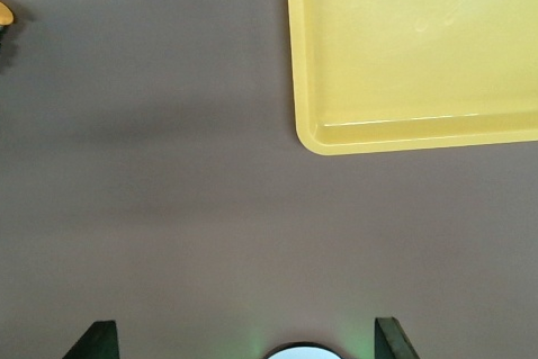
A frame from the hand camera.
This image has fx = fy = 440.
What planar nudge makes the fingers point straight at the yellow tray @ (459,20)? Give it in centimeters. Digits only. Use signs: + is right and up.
21, 18
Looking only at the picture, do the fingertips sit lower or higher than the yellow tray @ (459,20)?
lower
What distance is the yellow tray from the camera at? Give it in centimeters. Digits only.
45
